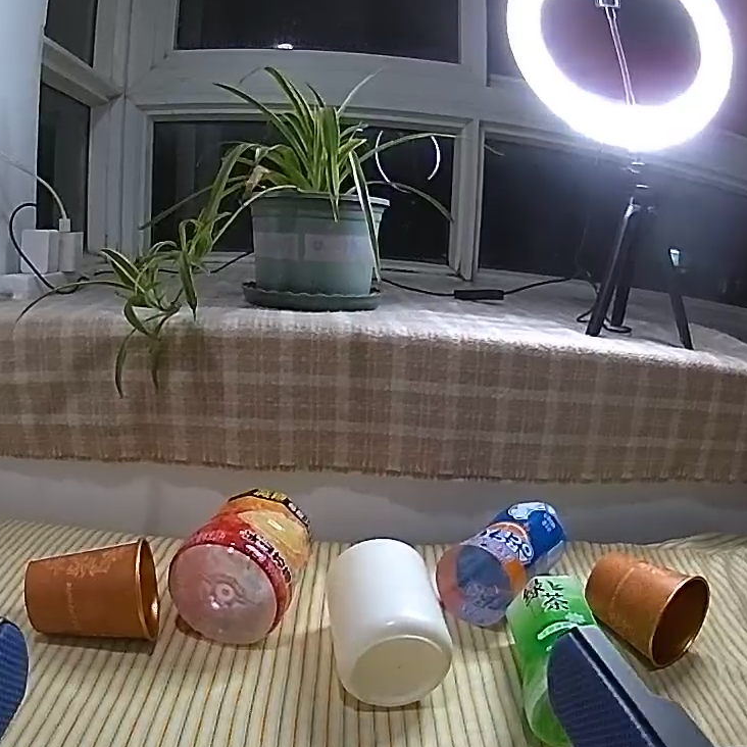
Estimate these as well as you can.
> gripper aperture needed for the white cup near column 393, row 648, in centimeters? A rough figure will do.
In reality, the white cup near column 393, row 648 is 6 cm wide.
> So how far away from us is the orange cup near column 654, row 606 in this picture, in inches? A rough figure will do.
From where the picture was taken, the orange cup near column 654, row 606 is about 14 in away.
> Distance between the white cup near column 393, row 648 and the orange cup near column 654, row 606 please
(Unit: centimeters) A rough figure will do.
Taking depth into account, the white cup near column 393, row 648 and the orange cup near column 654, row 606 are 19 cm apart.
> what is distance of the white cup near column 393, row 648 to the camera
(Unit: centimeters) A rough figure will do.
The distance from the camera to the white cup near column 393, row 648 is 33 cm.
